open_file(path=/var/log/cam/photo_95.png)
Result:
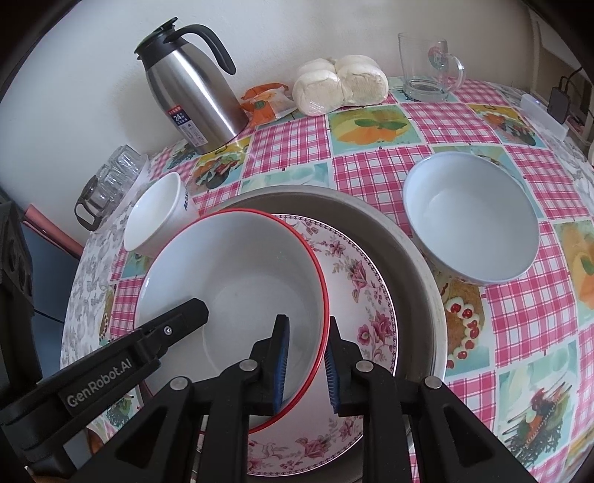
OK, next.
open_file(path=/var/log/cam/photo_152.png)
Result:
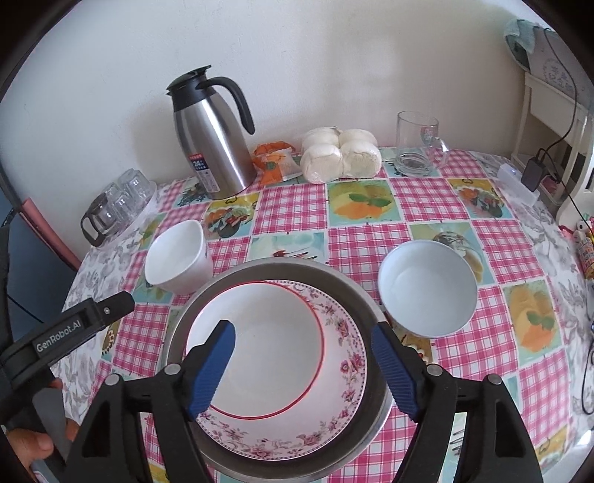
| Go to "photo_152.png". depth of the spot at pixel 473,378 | 7.0 inches. |
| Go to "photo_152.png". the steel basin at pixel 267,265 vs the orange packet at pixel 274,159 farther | The orange packet. |
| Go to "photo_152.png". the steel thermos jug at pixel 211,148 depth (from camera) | 14.2 inches. |
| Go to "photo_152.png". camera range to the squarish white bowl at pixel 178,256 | 14.0 inches. |
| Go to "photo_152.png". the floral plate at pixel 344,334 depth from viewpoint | 8.1 inches. |
